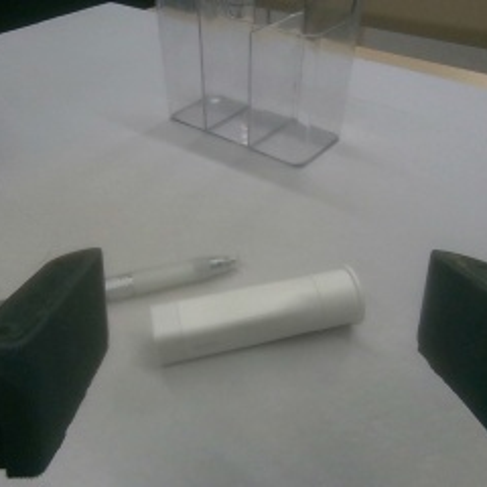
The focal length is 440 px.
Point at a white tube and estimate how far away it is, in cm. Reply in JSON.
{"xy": [256, 313], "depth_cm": 18.0}
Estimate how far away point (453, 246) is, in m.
0.24
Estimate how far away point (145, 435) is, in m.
0.17
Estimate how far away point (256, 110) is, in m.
0.29
